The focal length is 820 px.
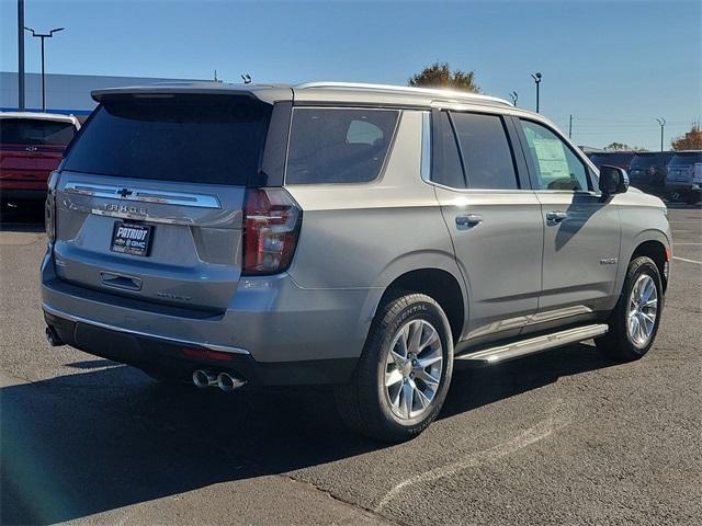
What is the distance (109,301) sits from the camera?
4.27 metres

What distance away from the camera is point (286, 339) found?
3.99 metres

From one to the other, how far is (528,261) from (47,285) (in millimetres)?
2962

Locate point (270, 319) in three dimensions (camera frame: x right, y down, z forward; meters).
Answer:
(-0.39, 0.27, 3.92)

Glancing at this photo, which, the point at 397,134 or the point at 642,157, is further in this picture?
the point at 642,157

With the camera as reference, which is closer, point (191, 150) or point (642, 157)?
point (191, 150)

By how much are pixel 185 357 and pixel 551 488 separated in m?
1.91

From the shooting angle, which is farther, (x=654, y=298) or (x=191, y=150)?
(x=654, y=298)

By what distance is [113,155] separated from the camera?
14.9 feet

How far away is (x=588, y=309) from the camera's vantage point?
19.9ft

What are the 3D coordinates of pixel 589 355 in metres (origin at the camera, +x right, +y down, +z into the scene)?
(1.99, 0.77, 6.84)

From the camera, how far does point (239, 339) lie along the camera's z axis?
154 inches

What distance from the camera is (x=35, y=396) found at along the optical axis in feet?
17.3

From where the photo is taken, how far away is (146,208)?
4164mm

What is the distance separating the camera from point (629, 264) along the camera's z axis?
646 centimetres

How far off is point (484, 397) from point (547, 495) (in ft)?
5.28

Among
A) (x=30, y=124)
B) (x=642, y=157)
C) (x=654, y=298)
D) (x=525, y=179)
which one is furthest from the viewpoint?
(x=642, y=157)

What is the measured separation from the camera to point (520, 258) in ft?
17.3

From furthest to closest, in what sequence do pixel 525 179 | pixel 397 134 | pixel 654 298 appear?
1. pixel 654 298
2. pixel 525 179
3. pixel 397 134

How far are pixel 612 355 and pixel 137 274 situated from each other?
4.05 metres

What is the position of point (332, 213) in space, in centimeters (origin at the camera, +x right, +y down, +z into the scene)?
(-9, -25, 414)

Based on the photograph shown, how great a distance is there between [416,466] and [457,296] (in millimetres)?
1099

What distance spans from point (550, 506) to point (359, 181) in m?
1.89
